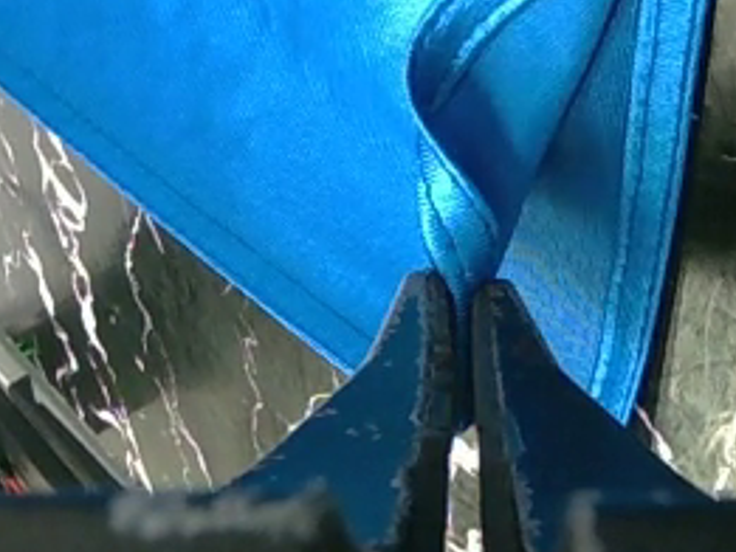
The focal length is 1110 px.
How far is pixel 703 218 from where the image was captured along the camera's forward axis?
0.425ft

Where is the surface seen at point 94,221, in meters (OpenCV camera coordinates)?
(-0.073, -0.016, 0.307)

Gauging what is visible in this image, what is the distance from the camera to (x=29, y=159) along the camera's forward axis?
1.070 feet

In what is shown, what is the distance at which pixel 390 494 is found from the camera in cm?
7.9

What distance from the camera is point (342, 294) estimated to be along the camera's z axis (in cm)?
20.0

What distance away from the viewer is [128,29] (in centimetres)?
21.7

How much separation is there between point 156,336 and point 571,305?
18.1cm

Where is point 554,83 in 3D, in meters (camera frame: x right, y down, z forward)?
(0.023, -0.024, 0.133)

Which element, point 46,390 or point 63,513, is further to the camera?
point 46,390

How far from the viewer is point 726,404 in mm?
143

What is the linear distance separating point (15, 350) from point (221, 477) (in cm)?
16.8

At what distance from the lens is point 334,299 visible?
7.96 inches

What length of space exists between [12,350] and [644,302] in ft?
1.212

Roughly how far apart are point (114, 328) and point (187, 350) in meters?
0.050

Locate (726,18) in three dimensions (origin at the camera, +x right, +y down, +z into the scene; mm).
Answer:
(38, -27, 112)

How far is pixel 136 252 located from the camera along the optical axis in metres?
0.294

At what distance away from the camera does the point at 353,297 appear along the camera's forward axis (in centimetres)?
19.8

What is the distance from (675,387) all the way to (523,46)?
0.052 metres

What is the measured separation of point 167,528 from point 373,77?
0.136 meters
